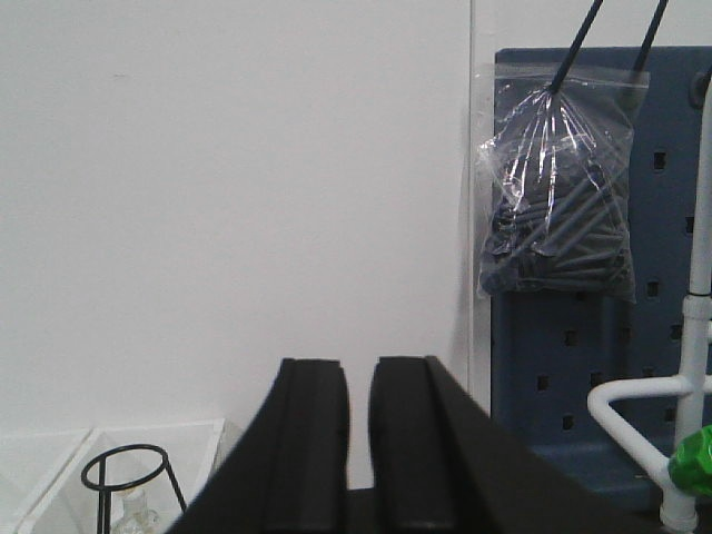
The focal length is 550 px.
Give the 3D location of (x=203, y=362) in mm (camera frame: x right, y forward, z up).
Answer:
(-185, 681, -138)

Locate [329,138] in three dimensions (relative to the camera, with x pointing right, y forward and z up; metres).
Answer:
(-0.028, 0.652, 0.132)

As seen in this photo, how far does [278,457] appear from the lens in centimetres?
8.2

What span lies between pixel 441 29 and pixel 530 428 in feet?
1.648

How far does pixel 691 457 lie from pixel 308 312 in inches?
16.70

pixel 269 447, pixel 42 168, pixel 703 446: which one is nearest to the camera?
pixel 269 447

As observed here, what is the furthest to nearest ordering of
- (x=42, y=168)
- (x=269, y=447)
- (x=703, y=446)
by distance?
(x=42, y=168), (x=703, y=446), (x=269, y=447)

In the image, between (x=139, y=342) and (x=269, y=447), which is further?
(x=139, y=342)

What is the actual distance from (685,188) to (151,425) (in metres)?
0.711

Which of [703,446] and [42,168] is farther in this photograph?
[42,168]

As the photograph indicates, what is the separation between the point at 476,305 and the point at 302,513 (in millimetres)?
639

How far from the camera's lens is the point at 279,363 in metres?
0.708

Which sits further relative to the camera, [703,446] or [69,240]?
[69,240]

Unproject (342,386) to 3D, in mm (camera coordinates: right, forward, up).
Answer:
(-2, 102, -25)

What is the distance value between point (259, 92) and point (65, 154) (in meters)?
0.230

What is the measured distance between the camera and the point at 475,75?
25.61 inches

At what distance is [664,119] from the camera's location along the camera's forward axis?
65.1 cm

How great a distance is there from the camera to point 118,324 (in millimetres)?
665

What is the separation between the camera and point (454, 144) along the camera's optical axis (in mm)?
666

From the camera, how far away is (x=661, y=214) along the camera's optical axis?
669mm

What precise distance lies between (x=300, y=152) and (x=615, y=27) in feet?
1.326

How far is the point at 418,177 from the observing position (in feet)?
2.193

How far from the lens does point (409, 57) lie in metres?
0.646
